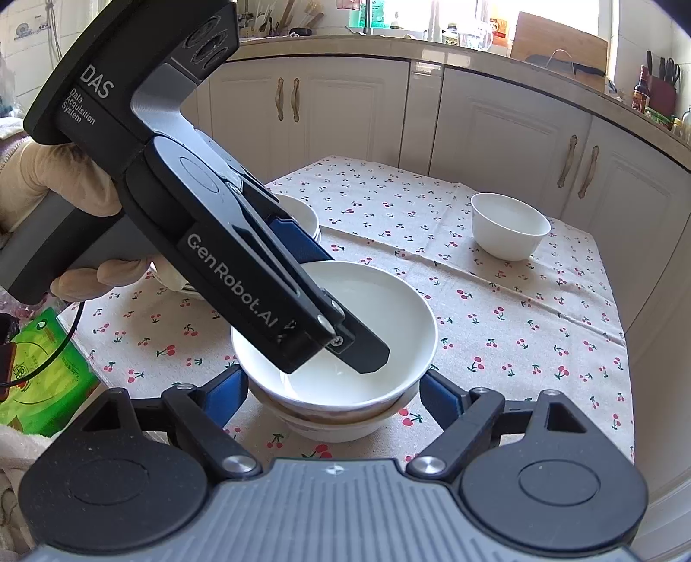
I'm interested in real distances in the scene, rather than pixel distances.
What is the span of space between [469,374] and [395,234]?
213 mm

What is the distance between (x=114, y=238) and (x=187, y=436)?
0.093 metres

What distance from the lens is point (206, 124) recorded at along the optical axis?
3.402 feet

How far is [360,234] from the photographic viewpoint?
385mm

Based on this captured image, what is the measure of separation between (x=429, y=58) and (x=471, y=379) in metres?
0.706

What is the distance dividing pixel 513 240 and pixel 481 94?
1.687 ft

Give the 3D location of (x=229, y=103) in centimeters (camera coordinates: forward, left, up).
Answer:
(93.3, 37.1, 67.5)

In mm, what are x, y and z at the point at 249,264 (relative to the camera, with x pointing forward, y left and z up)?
(81, 22, 8)

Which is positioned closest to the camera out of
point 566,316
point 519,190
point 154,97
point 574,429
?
point 574,429

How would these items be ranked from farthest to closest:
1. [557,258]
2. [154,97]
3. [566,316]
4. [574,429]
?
[557,258] → [566,316] → [154,97] → [574,429]

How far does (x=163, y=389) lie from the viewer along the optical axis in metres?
0.208

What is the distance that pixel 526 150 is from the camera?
24.09 inches

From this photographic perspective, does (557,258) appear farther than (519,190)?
No

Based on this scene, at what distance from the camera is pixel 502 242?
0.325 meters

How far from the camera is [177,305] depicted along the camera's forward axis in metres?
0.280

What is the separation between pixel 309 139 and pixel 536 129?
0.641 meters

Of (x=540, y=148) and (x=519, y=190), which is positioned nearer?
(x=540, y=148)

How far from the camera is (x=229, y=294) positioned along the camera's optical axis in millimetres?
83

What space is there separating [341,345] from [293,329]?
0.038 metres

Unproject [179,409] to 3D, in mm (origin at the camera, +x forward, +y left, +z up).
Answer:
(78, 43, -31)

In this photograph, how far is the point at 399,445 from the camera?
0.185m

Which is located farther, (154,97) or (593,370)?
(593,370)

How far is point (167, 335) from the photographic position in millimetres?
250
